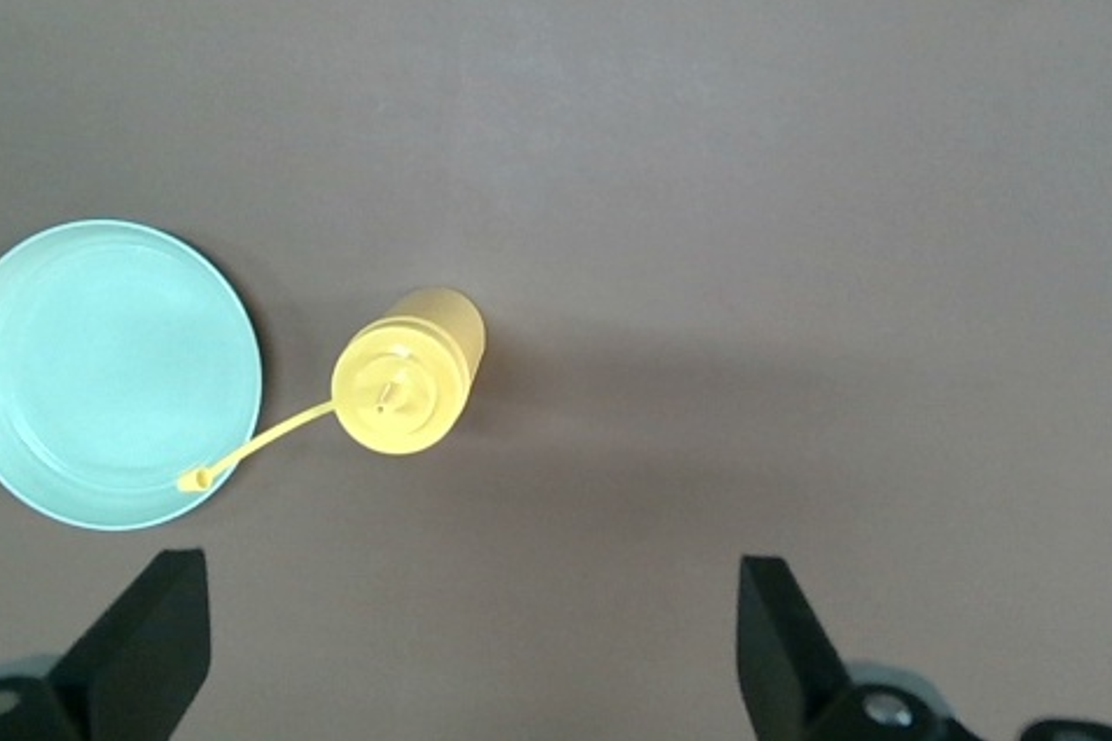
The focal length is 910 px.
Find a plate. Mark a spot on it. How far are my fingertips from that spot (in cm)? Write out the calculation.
Where the fingertips would meet: pixel (481, 578), depth ≈ 16.4 cm
Plate: pixel (106, 351), depth ≈ 58.5 cm
Forward = object depth − fingertip depth = 58.5 − 16.4 = 42.1 cm
Right of the fingertips ≈ -27.2 cm
Down from the fingertips ≈ 0.7 cm
Straight-line distance = √(forward² + right² + down²) = √(42.1² + (-27.2)² + 0.7²) = 50.1 cm
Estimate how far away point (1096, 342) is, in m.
0.571
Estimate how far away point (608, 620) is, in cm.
59.3
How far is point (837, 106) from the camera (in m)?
0.567
